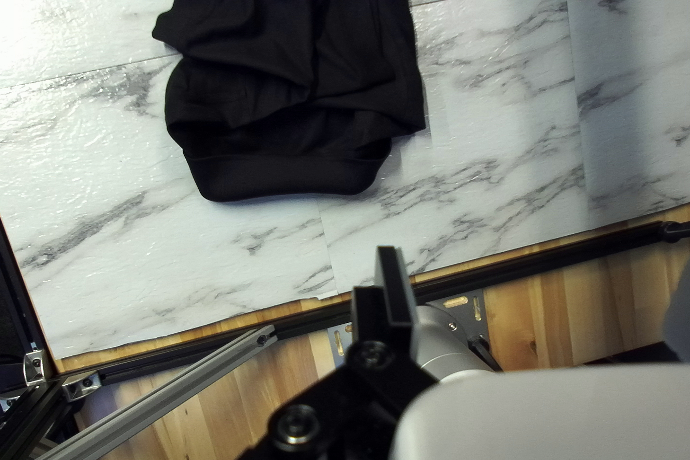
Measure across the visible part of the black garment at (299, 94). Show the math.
True size ≈ 25.1 cm
Opposite edges: (166, 102), (421, 88)
Size in pixels = √((421 − 166)² + (102 − 88)²) = 255 px
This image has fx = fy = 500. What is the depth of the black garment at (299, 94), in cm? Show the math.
Distance from the camera = focal length × true size / size in pixels = 500 × 25.1 / 255 = 49.2 cm
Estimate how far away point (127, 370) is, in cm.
52.6
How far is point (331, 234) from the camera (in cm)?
54.0
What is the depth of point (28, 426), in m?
0.430
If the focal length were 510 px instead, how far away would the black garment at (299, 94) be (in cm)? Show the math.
Distance from the camera = focal length × true size / size in pixels = 510 × 25.1 / 255 = 50.2 cm
